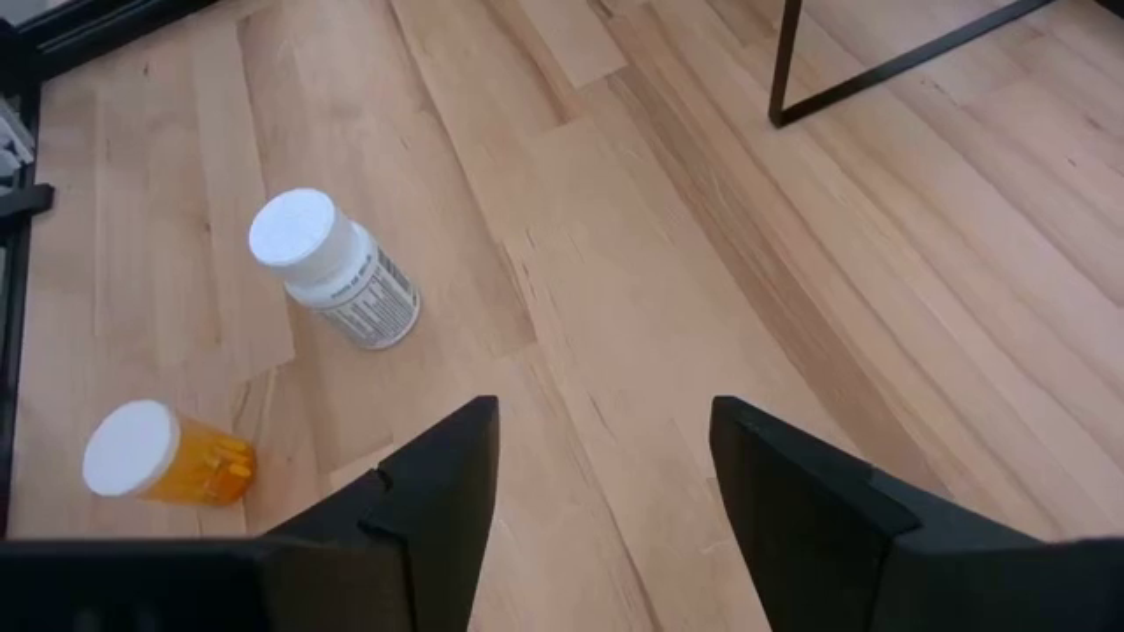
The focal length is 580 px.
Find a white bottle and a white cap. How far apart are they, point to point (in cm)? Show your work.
White bottle: at (309, 244), depth ~ 25.8 cm
White cap: at (134, 441), depth ~ 26.4 cm
Difference in the image plane ~ 12.4 cm
Depth difference = 26.4 - 25.8 = 0.6 cm
Total distance = sqrt(difference in the image plane**2 + depth difference**2) = sqrt(12.4**2 + 0.6**2) = 12.4 cm
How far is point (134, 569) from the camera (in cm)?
3.5
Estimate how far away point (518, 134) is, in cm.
38.9
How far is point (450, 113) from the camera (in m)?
0.410
